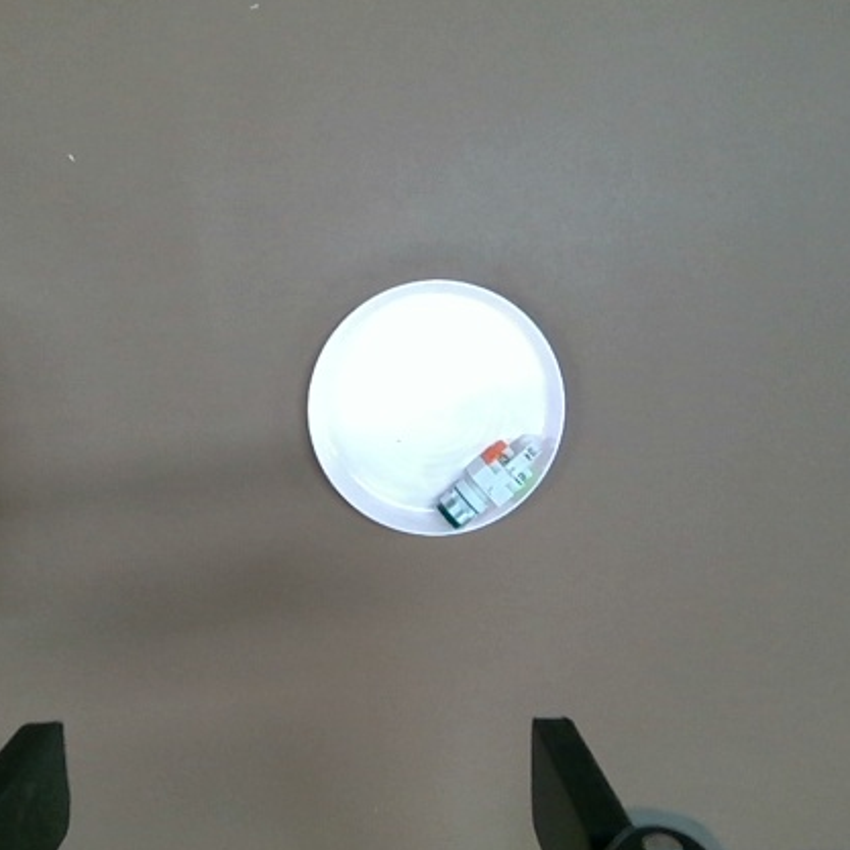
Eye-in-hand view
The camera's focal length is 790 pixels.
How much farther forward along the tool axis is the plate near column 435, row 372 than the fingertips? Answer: 0.421 m
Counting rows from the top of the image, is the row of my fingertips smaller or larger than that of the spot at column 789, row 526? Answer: larger
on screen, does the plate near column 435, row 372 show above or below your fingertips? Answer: above
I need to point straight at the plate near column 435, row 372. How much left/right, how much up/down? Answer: right by 0.076 m / up by 0.065 m
